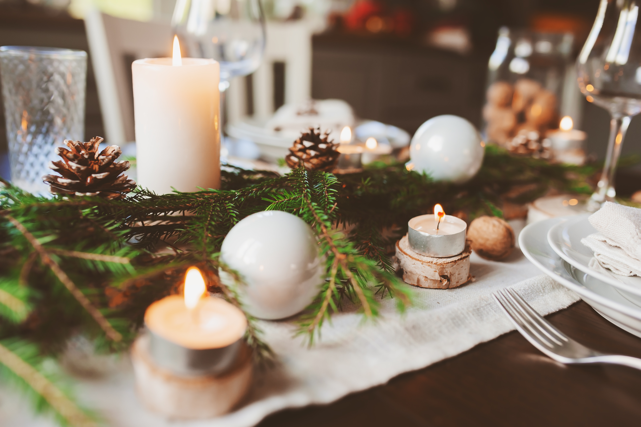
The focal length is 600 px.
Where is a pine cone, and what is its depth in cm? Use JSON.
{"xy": [90, 171], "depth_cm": 36.8}
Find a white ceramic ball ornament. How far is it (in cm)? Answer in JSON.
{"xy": [274, 263], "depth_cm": 31.5}
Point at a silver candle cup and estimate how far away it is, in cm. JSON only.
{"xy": [192, 357], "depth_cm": 26.0}
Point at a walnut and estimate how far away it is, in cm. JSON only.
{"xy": [491, 237], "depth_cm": 42.6}
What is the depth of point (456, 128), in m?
0.477
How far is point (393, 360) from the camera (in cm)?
31.1
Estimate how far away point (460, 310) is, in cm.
35.4
